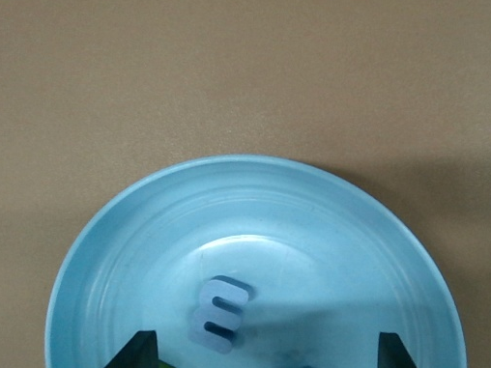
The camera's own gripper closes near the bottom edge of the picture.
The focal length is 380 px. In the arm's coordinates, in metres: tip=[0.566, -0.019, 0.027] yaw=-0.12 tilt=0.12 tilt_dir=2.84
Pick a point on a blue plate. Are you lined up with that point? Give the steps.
Blue plate: pixel (336, 270)
Where the gripper would land: (277, 329)
Gap right in the picture ≈ 0.031 m
Gap up in the picture ≈ 0.031 m
Picture right, in the arm's axes = (cos(yaw), sin(yaw)) = (cos(-0.12), sin(-0.12)) = (0.993, -0.120)
Picture up, in the arm's axes = (-sin(yaw), cos(yaw)) = (0.120, 0.993)
Move = gap right * picture right + gap up * picture up = 0.031 * (0.993, -0.120) + 0.031 * (0.120, 0.993) = (0.035, 0.027) m
Target = tip + move = (0.566, -0.019) + (0.035, 0.027) = (0.601, 0.008) m
Distance to move = sqrt(0.035^2 + 0.027^2) = 0.044 m
Lined up (within 0.02 m)? 0.044 >= 0.02, so no
